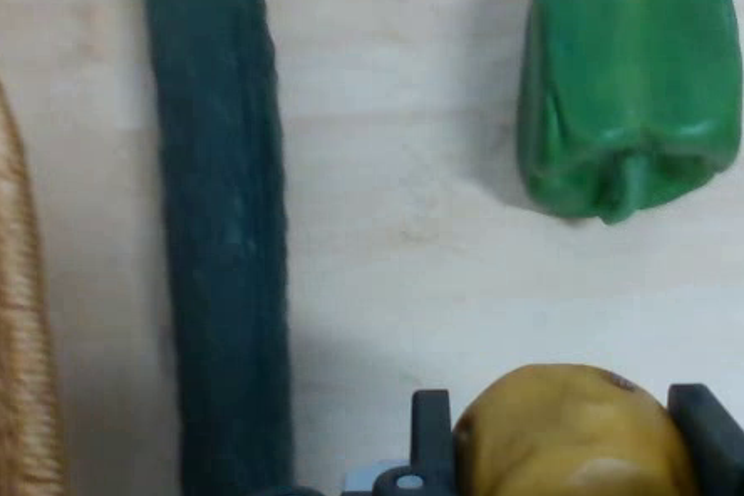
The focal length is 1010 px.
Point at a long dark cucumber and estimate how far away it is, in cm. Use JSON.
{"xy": [218, 258], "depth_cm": 29.6}
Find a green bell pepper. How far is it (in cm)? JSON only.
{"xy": [630, 71], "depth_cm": 28.7}
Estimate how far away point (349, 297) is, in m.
0.332
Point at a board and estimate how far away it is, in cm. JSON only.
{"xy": [418, 258], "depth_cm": 33.6}
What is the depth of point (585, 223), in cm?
34.1
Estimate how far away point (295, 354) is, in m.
0.329
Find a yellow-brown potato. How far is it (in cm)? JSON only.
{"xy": [573, 478], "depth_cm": 16.0}
